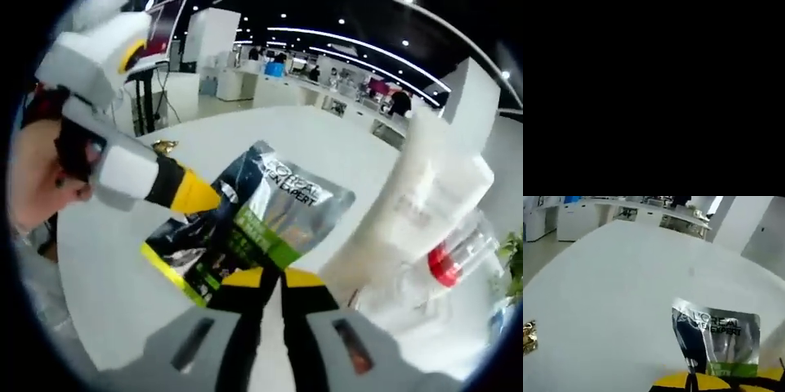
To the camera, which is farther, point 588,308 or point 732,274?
point 732,274

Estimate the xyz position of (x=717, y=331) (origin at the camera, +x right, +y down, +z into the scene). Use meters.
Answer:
(0.067, 0.040, 0.135)

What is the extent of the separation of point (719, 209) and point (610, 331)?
9.729 feet

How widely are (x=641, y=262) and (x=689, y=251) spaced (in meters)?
0.276

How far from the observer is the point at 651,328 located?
230 millimetres

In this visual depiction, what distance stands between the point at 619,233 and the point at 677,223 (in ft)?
8.567

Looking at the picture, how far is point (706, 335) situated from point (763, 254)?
318.7 centimetres

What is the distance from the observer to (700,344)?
123 millimetres

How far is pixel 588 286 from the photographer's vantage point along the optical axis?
0.932 ft

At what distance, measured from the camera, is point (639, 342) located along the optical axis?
206 millimetres

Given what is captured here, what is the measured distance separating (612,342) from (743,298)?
0.401 metres

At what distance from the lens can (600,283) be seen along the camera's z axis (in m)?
0.299

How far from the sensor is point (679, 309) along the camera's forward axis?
0.139m

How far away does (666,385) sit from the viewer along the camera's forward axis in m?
0.079

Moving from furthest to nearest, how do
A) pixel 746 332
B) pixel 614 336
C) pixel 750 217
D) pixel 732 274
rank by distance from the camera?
1. pixel 750 217
2. pixel 732 274
3. pixel 614 336
4. pixel 746 332

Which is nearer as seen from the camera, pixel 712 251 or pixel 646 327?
pixel 646 327

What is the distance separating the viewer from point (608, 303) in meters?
0.257

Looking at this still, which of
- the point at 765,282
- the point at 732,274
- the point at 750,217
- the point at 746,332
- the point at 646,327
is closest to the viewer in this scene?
the point at 746,332

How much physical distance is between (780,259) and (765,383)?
288.4 cm

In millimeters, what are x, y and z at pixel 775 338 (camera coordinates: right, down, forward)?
(139, 51, 115)

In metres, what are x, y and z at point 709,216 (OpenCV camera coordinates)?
(1.744, -2.849, 4.259)

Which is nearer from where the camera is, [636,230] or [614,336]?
[614,336]

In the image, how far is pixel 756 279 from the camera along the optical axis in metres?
0.592
